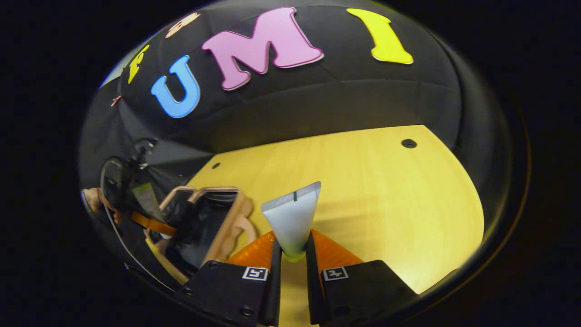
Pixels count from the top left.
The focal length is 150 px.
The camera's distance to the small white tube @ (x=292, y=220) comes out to 8.9 cm.
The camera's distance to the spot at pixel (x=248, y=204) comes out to 35.0 cm.
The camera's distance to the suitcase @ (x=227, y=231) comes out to 25.5 cm.
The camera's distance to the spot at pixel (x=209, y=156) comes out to 83.0 cm.
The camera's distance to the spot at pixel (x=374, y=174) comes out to 33.0 cm.
